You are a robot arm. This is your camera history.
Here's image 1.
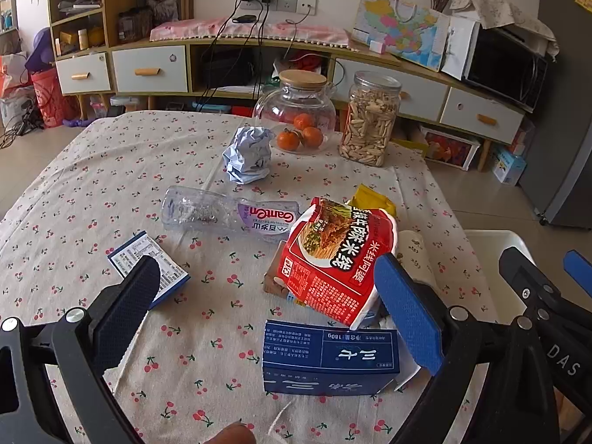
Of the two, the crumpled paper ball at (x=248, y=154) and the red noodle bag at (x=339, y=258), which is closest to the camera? Looks like the red noodle bag.
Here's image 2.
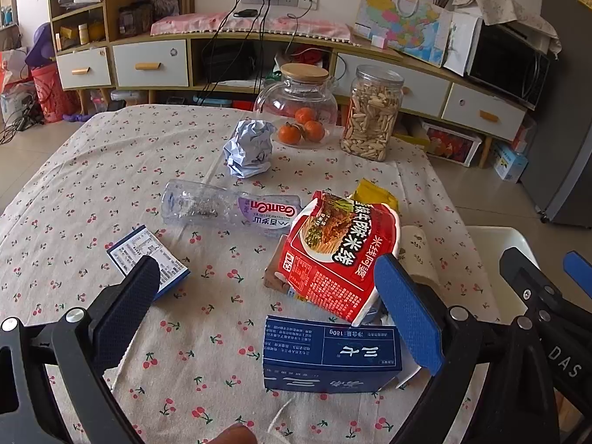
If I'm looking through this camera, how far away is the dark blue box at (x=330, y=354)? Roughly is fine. It's about 0.16 m away.
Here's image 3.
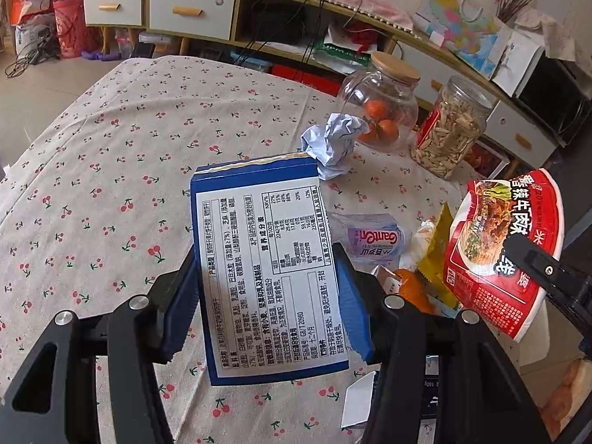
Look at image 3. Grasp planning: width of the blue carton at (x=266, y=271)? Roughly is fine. I'd say 0.06 m.
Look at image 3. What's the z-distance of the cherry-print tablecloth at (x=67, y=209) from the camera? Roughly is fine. It's 0.24 m away.
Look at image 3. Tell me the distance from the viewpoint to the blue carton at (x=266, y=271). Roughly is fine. I'd say 0.11 m.
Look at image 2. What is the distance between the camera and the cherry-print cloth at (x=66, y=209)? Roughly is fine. I'd say 0.32 m.
